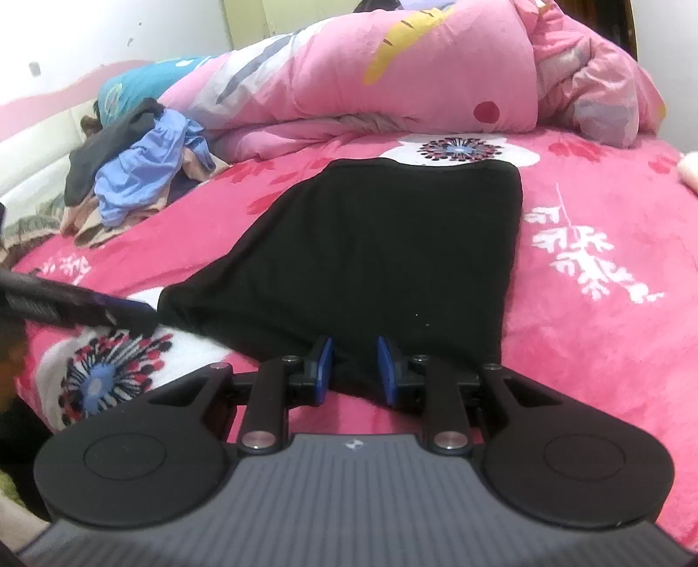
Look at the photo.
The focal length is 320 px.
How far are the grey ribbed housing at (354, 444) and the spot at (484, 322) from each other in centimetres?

10.9 cm

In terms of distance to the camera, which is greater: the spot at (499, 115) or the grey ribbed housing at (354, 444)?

the spot at (499, 115)

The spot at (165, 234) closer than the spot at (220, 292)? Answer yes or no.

no

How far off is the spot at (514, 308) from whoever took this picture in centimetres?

17.1 cm

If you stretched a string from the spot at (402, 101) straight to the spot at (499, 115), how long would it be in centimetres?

16.3 cm

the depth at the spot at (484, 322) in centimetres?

14.7 cm

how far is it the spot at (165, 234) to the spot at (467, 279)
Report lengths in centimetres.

39.4 cm

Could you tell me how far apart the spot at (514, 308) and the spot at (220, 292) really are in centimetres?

17.6 cm

